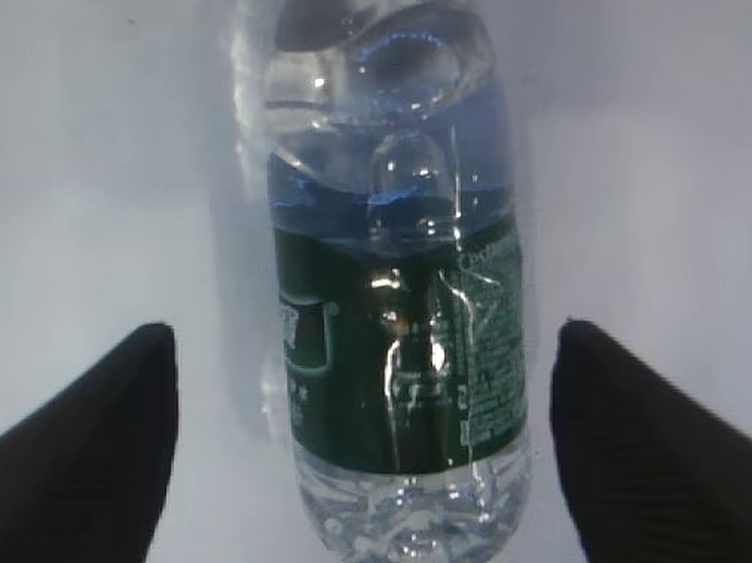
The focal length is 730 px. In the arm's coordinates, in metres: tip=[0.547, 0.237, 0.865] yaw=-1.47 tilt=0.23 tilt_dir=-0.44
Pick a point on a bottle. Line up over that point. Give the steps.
Bottle: at (390, 183)
Where the gripper would land: (340, 295)
Gap right in the picture ~ 0.010 m
Gap up in the picture ~ 0.025 m
Picture right, in the arm's axes = (cos(yaw), sin(yaw)) = (cos(-1.47), sin(-1.47)) = (0.101, -0.995)
Picture up, in the arm's axes = (-sin(yaw), cos(yaw)) = (0.995, 0.101)
Move = gap right * picture right + gap up * picture up = 0.010 * (0.101, -0.995) + 0.025 * (0.995, 0.101) = (0.026, -0.007) m
Target = tip + move = (0.547, 0.237) + (0.026, -0.007) = (0.573, 0.230) m
Length of the move = sqrt(0.026**2 + (-0.007)**2) = 0.027 m
Lined up already (within 0.02 m)? 0.027 >= 0.02, so no
